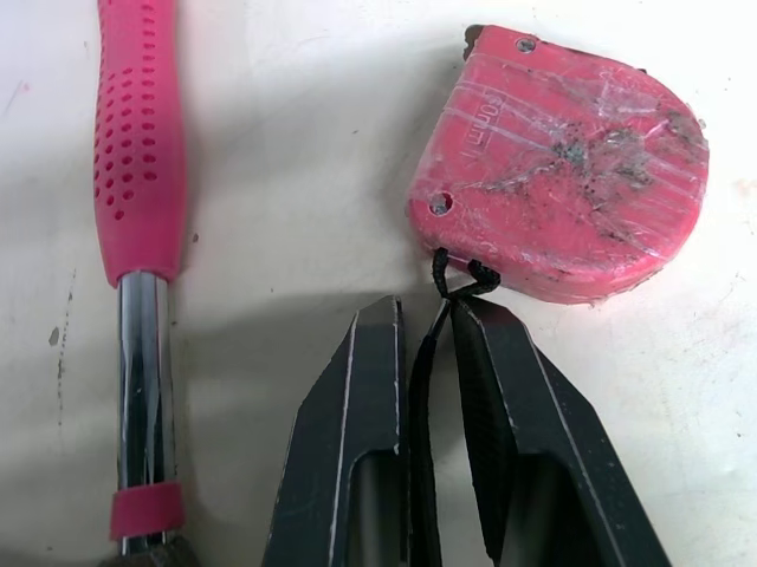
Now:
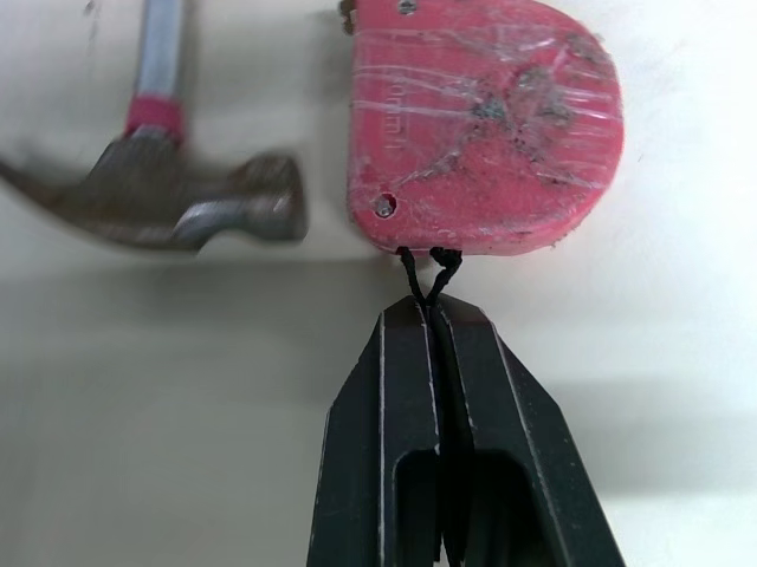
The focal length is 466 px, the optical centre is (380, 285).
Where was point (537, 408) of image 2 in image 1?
on the gripper
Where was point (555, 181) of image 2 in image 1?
moved
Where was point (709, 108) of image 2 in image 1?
out of view
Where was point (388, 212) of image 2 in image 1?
moved
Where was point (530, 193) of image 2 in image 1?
moved
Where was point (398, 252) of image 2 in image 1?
on the gripper
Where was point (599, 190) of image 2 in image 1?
moved
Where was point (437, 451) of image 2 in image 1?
on the gripper
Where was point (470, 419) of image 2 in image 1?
on the gripper
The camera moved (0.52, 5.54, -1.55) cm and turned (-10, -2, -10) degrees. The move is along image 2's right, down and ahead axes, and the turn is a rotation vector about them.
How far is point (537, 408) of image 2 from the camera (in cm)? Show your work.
Same point in image 1: it moves with the camera, so can't triangulate
Estimated depth ≈ 6.3 cm
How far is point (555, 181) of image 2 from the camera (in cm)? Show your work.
Same point in image 1: it moved, so can't triangulate
Estimated depth ≈ 8.5 cm
